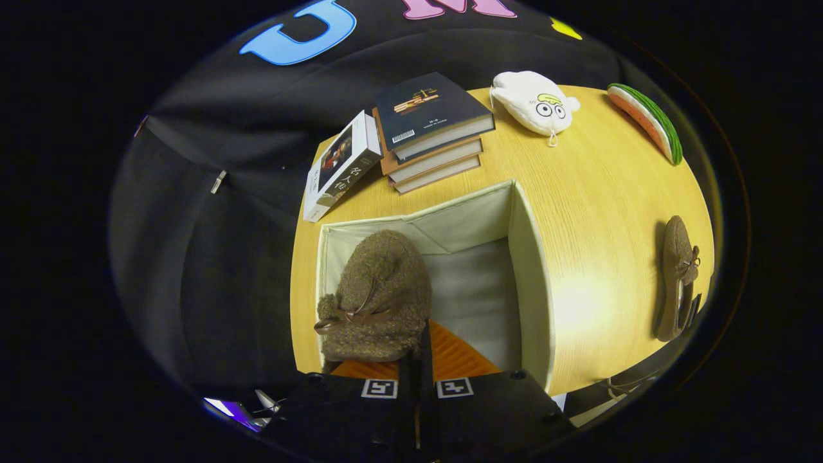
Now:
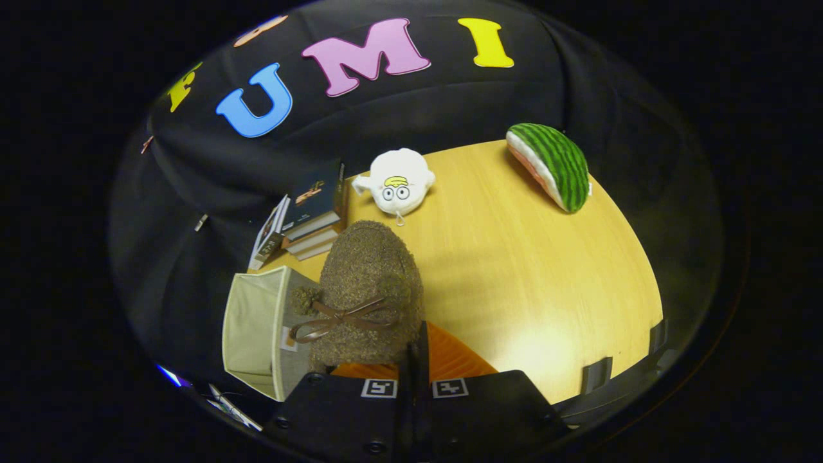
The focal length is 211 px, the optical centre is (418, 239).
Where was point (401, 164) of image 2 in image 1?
[537, 85]
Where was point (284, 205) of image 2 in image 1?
[367, 122]
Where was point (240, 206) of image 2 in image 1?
[270, 151]
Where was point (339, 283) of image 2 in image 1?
moved
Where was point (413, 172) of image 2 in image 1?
[558, 94]
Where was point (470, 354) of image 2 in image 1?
on the gripper
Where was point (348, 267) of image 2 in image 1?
moved
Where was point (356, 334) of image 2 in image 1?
on the gripper
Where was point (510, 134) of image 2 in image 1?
[623, 89]
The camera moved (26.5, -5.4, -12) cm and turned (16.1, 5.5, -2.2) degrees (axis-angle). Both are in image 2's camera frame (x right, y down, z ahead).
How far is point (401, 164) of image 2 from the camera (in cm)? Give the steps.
Same point in image 1: (537, 85)
Lens distortion: too large to triangulate
Depth: about 46.4 cm
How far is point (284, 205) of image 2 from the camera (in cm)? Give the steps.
Same point in image 1: (367, 122)
Lens distortion: too large to triangulate
Depth: about 53.4 cm
